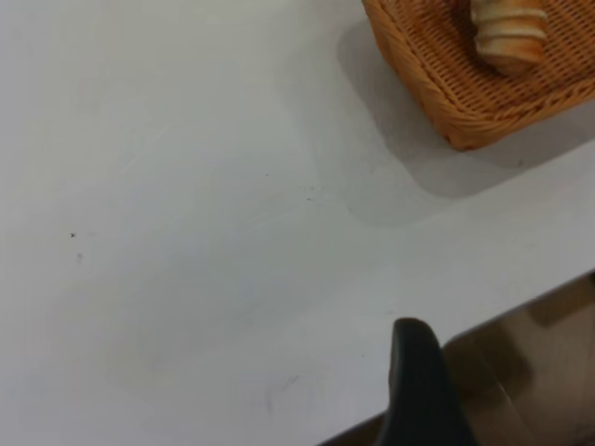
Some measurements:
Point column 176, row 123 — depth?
19.9 inches
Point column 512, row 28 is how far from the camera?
18.0 inches
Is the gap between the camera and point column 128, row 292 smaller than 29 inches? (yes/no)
Yes
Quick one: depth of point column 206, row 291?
17.3 inches
